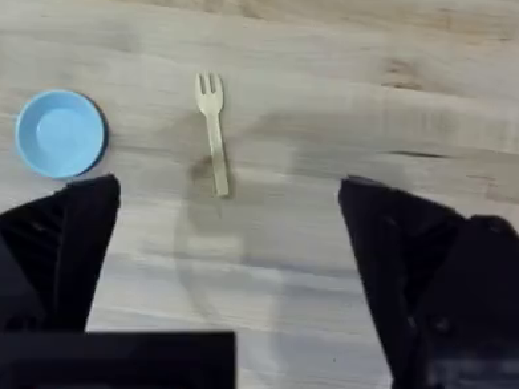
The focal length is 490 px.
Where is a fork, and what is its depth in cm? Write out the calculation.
Pixel: (211, 133)
Opposite edges: (207, 73), (221, 197)
Size in pixels = √((221 - 207)² + (197 - 73)²) = 125 px
Real size ≈ 11.3 cm
Distance = focal length · real size / size in pixels = 490 · 11.3 / 125 = 44.3 cm
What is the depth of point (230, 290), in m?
0.446
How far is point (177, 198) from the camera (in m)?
0.444
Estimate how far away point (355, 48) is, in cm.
44.3
